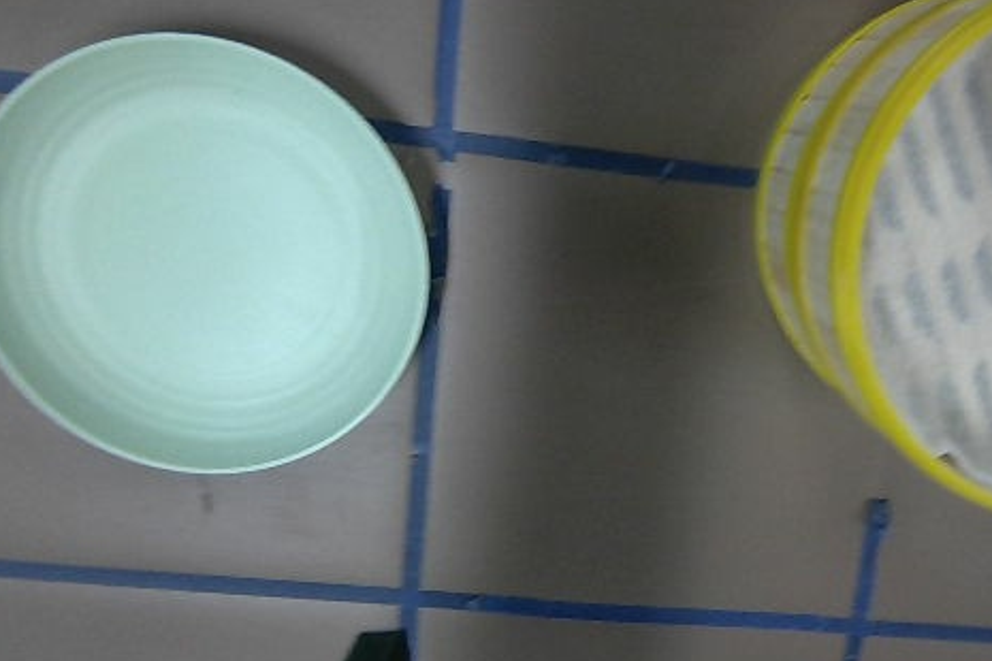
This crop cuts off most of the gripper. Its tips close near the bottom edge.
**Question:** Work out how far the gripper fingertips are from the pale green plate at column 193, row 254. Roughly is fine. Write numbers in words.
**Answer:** three hundred seventy-six millimetres

